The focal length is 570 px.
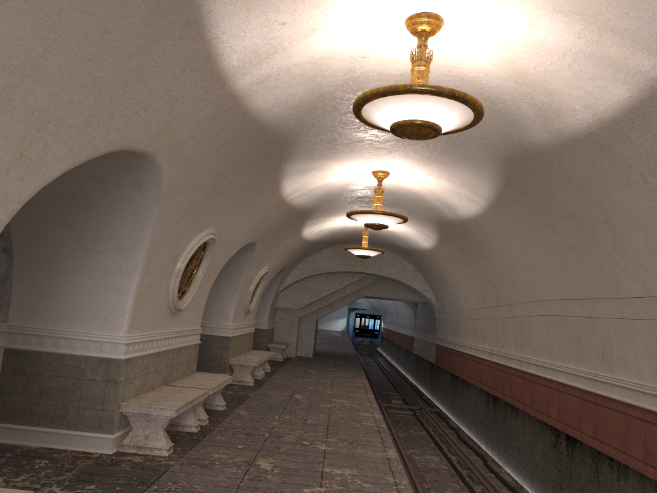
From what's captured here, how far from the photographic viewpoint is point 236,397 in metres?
10.2

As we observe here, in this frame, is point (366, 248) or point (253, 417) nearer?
point (253, 417)

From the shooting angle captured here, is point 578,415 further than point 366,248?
No

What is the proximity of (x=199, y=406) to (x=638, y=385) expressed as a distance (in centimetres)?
543

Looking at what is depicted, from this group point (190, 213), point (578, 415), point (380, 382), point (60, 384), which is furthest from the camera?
point (380, 382)

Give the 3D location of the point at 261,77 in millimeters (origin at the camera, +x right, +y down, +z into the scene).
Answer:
(-584, -1471, 4952)

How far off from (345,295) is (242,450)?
13.8 metres

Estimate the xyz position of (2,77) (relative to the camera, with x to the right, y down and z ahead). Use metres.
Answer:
(-1.67, -0.87, 2.91)

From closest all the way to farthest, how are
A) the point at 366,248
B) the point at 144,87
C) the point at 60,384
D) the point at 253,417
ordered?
the point at 144,87
the point at 60,384
the point at 253,417
the point at 366,248

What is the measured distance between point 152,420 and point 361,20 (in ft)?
14.8

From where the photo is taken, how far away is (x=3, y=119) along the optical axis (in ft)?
10.2

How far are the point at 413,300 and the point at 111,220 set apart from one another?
16414mm

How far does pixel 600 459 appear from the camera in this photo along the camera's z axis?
7.15m

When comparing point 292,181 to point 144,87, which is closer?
point 144,87

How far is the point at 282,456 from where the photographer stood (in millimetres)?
6492

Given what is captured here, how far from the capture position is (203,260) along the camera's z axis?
824 centimetres

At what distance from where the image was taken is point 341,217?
13.5m

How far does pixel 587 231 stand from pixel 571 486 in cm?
379

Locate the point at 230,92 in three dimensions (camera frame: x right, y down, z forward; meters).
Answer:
(-0.85, -1.33, 4.92)

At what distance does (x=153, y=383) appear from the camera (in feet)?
23.4

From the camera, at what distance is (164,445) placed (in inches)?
239

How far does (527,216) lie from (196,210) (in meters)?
4.46

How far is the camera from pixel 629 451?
6.30 metres
